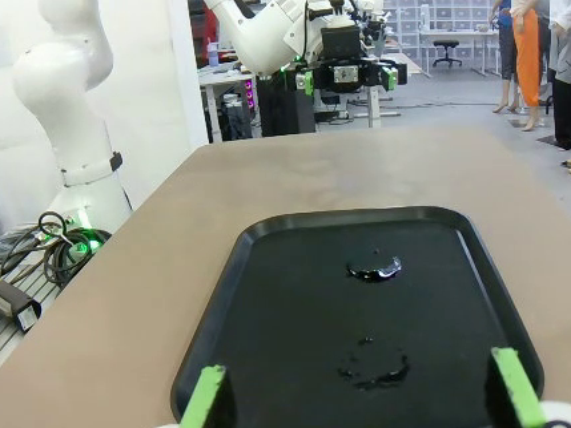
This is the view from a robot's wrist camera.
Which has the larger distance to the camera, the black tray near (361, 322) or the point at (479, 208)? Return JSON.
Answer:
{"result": "point at (479, 208)"}
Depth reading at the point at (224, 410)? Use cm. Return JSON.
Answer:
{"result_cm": 12.3}
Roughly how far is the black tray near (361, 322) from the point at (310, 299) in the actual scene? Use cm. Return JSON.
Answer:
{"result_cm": 5.7}
